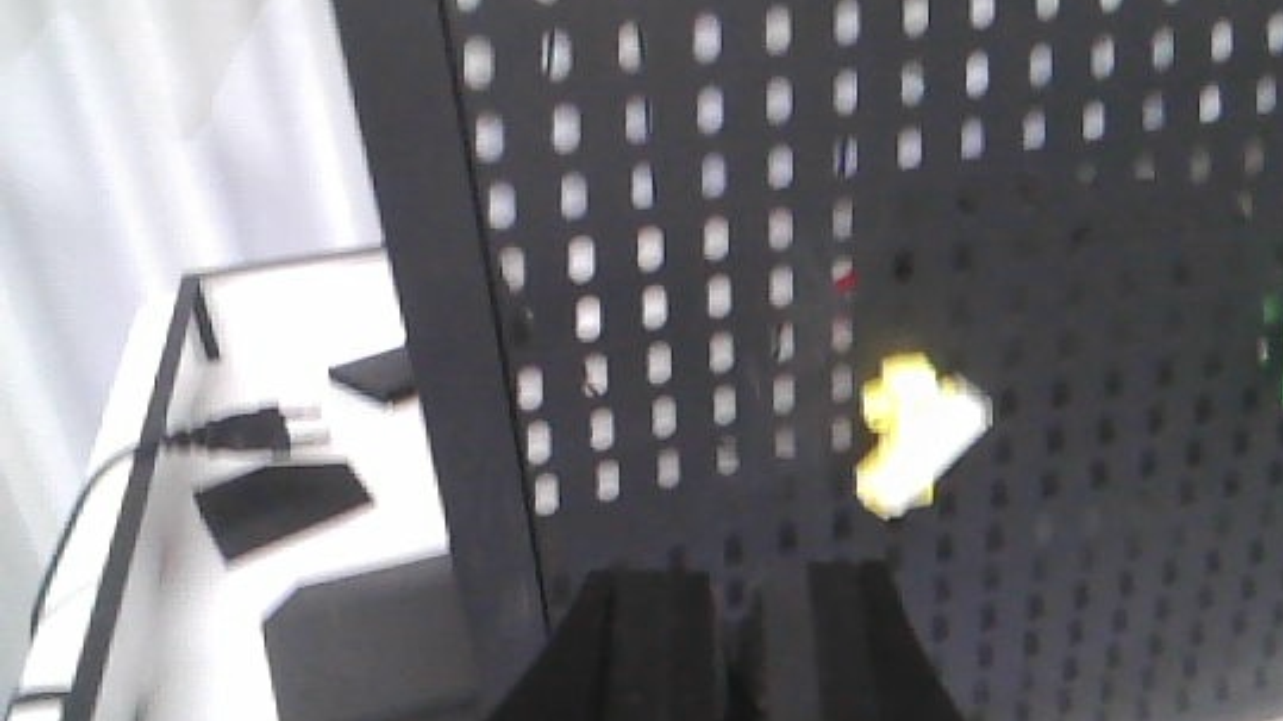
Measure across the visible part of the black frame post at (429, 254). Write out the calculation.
Actual span ~ 2.0 cm
Opposite edges: (392, 262), (485, 242)
Span in the image = sqrt((485 - 392)**2 + (262 - 242)**2) = 95 px
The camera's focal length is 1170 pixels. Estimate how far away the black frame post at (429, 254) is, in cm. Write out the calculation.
Depth = focal length * actual span / span in the image = 1170 * 2.0 / 95 = 24.6 cm
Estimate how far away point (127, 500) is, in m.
0.477
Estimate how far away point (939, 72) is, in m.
0.265
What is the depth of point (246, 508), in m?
0.530
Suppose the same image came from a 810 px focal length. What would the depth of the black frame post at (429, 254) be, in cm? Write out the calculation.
Depth = focal length * actual span / span in the image = 810 * 2.0 / 95 = 17.1 cm
